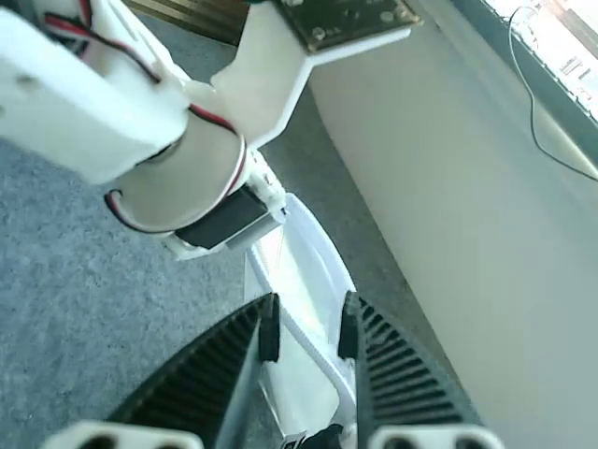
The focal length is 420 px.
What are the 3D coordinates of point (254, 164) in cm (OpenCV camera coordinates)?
(-2.0, -2.2, 15.2)

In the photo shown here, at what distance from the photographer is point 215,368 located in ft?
0.308

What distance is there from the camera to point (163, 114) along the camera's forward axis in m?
0.126

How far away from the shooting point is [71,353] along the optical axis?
0.995 ft

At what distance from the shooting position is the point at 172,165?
144mm

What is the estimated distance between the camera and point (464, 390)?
0.518 meters

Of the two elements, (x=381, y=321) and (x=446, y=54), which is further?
(x=446, y=54)

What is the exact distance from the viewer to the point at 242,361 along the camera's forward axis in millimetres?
97

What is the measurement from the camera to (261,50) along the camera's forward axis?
0.458ft

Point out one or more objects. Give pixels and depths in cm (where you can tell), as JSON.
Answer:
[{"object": "pale wall", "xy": [467, 235], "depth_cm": 51.3}, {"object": "pouch", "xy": [313, 267]}]

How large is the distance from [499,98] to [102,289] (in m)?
0.431

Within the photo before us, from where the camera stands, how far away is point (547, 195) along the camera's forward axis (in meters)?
0.439

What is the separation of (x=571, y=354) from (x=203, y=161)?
444mm

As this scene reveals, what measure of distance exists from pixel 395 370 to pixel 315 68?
0.698 metres

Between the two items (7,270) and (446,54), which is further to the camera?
(446,54)

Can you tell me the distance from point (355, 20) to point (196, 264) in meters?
0.320

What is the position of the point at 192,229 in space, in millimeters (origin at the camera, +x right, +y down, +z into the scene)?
(-42, 2, 151)

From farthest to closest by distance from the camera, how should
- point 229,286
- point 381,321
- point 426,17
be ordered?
point 426,17 > point 229,286 > point 381,321
